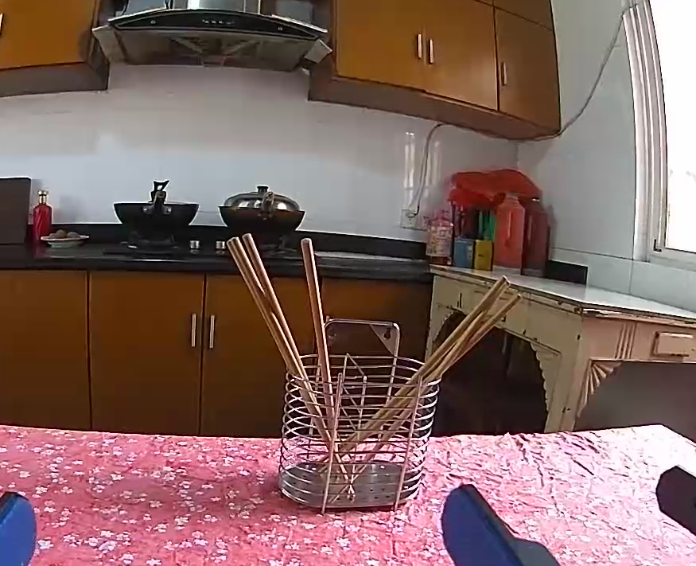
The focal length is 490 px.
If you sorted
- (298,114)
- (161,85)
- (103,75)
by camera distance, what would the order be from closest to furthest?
(103,75) → (161,85) → (298,114)

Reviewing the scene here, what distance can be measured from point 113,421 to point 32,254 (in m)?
0.642

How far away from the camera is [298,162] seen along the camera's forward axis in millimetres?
2117

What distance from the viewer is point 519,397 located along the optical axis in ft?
4.690

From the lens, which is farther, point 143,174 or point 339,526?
point 143,174

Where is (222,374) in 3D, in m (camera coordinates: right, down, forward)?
(-0.408, 0.297, 1.546)

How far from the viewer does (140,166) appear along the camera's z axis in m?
1.906

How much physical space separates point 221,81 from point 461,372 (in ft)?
5.021

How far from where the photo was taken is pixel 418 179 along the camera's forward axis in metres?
2.305

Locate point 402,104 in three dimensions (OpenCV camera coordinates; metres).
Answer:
(0.265, -0.788, 2.081)

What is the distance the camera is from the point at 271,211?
5.664 ft

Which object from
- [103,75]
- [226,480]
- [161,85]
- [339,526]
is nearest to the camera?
[339,526]

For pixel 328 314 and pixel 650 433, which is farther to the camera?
pixel 328 314

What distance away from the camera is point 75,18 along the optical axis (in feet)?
4.675

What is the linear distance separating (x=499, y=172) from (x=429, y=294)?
937mm

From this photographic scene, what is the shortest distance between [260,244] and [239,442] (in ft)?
4.317

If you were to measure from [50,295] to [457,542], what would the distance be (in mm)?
1564

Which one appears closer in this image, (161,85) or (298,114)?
(161,85)

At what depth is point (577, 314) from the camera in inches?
38.37

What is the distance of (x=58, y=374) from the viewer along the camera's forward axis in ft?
4.502

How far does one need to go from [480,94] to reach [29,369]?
203.4 centimetres

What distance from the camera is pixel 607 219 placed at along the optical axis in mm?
1843

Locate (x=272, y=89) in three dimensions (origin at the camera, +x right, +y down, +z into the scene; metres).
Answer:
(-0.297, -0.864, 2.050)
